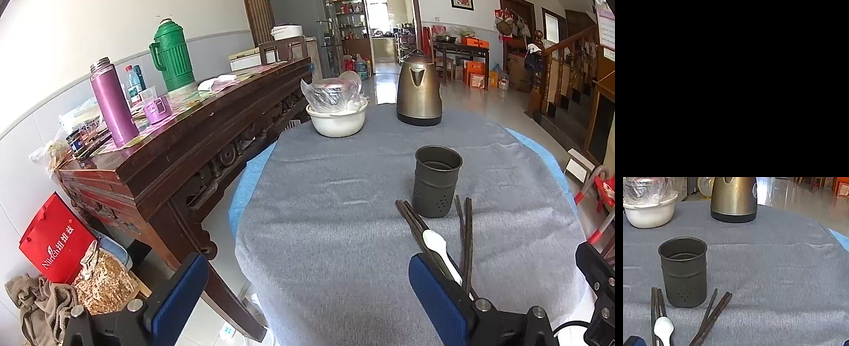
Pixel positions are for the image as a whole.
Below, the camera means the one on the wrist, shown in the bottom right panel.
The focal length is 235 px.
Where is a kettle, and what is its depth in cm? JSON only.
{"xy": [734, 188], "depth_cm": 67.9}
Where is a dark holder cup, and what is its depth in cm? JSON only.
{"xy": [684, 276], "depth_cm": 36.0}
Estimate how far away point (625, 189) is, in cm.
60.8
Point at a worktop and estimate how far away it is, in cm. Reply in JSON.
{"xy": [777, 276], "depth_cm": 50.0}
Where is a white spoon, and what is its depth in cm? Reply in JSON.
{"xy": [664, 329], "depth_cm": 33.1}
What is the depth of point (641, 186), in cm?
59.7
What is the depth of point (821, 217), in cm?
272.4
